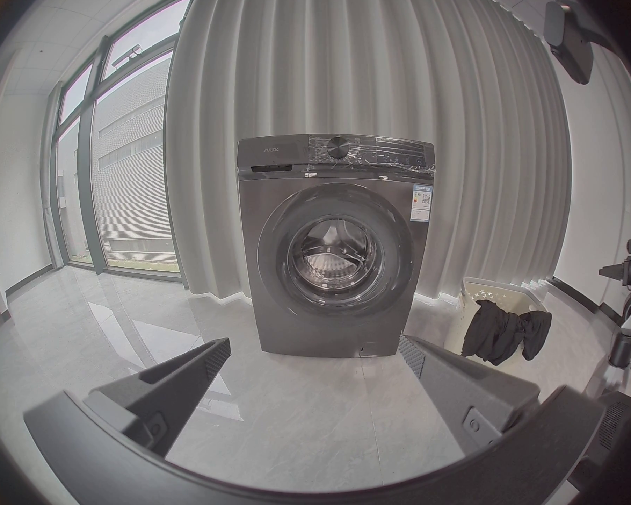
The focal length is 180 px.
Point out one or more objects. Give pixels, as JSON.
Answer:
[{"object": "tall window", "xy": [122, 162]}, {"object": "machine", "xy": [332, 244]}]

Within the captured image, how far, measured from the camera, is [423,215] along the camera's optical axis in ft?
1.65

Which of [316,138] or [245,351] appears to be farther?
[245,351]

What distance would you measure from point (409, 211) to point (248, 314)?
98.1 centimetres

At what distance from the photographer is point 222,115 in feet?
2.52

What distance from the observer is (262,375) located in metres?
0.64

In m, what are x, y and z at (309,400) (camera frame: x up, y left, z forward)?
(-0.536, 0.020, 0.549)

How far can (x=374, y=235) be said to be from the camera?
522 mm

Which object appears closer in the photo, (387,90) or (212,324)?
(387,90)

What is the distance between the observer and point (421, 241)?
53.2cm

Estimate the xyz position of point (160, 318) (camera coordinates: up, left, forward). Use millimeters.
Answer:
(-418, 963, 876)

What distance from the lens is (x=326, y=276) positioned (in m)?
0.68

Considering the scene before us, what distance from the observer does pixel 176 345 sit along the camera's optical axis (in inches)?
28.18

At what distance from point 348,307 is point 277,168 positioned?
49.4 cm

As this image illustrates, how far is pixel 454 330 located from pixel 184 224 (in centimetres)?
154.1

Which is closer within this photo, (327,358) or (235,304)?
(327,358)

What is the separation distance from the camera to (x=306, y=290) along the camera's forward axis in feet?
2.04

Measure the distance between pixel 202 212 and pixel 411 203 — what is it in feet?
3.34
